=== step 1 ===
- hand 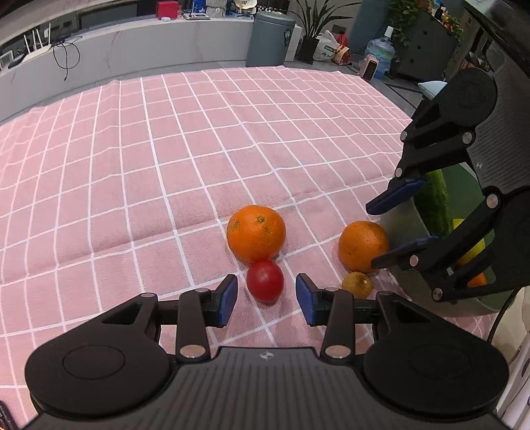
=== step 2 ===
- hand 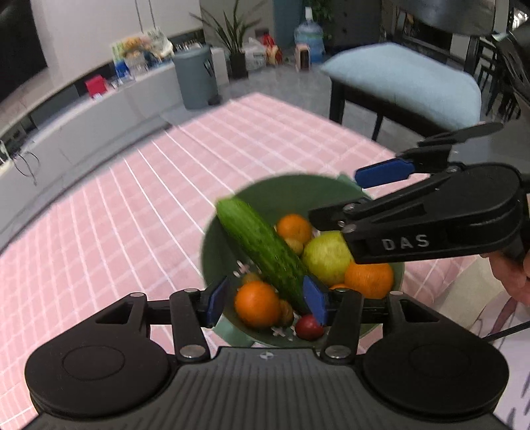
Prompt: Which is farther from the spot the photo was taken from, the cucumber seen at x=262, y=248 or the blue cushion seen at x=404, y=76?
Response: the blue cushion

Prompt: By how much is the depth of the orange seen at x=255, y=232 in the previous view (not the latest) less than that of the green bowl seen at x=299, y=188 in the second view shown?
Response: 116 millimeters

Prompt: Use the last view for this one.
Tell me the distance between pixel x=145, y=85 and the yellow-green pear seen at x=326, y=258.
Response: 1601 millimeters

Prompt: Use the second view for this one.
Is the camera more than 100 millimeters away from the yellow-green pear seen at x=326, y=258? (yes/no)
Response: yes

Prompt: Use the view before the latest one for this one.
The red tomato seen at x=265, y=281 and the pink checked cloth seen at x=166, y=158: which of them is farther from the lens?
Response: the pink checked cloth

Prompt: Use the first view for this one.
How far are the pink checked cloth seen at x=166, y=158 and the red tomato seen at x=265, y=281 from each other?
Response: 169 millimeters

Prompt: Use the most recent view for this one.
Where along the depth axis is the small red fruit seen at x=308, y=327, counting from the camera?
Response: 217 millimeters

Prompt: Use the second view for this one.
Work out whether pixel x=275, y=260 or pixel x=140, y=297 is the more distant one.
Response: pixel x=275, y=260

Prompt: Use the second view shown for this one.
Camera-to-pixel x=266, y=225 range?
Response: 239 millimeters

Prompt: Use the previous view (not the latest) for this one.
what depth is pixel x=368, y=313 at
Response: 94 millimeters

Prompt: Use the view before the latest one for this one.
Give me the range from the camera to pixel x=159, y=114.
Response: 289 millimeters

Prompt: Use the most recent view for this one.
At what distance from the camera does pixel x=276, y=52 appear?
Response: 1826 millimeters

